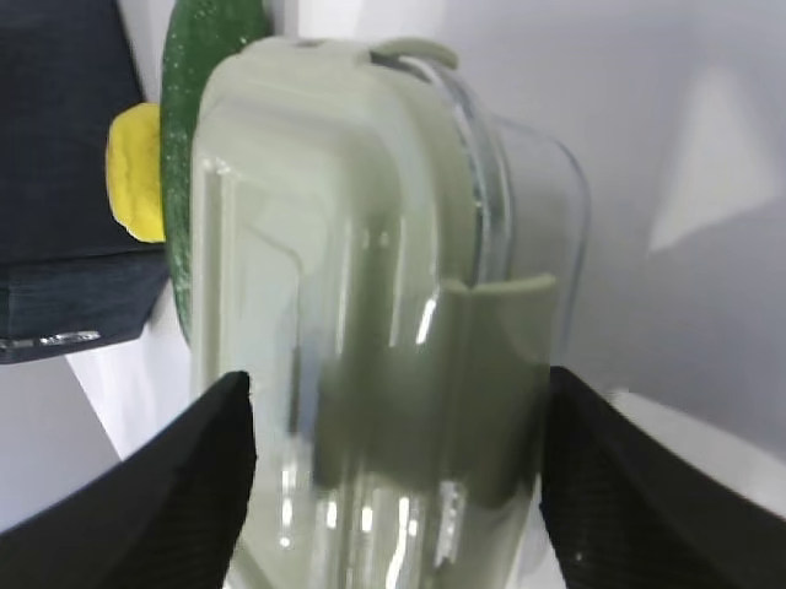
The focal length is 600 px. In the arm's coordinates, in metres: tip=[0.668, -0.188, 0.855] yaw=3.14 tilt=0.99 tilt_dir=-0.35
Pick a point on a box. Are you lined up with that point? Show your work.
Box: pixel (369, 318)
Spot straight below the gripper: (390, 398)
Offset right in the image ≈ 0.012 m (measured in the arm's xy plane; from this camera angle, the point appears left of the landing spot)
Offset up in the image ≈ 0.021 m
Image right, in the arm's axes = (cos(yaw), sin(yaw)) = (cos(3.14), sin(3.14)) = (-1.000, 0.002)
Image up, in the arm's axes = (-sin(yaw), cos(yaw)) = (-0.002, -1.000)
Move = offset right * image right + offset up * image up = 0.012 * (-1.000, 0.002) + 0.021 * (-0.002, -1.000) = (-0.012, -0.021) m
Target = tip + move = (0.668, -0.188) + (-0.012, -0.021) = (0.656, -0.209) m
Length of the move = sqrt((-0.012)^2 + (-0.021)^2) = 0.024 m
Lined up (within 0.02 m)? 0.024 >= 0.02, so no
